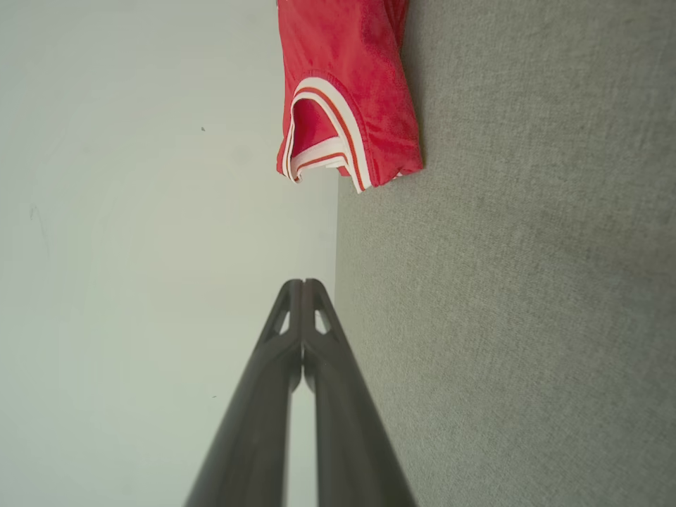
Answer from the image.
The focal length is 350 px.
What's the depth of point <129, 284> in this frame?

The camera is 604 millimeters from point <129, 284>.

I'm trying to figure out if point <580, 35> or point <15, 317> is closer to the camera. Which?

Point <580, 35>, by the look of it.

Which is farther out, point <163, 405> or point <219, 82>?

Point <163, 405> sits farther back.

Would point <60, 344> be more than 1000 millimeters from the camera in this shot? Write 1 for yes and 0 for no.

0

How much distance lies between point <15, 317> and point <163, 405>, point to point?

318 millimeters

Find the distance between point <147, 334> and the camera.

Its depth is about 634 millimeters.

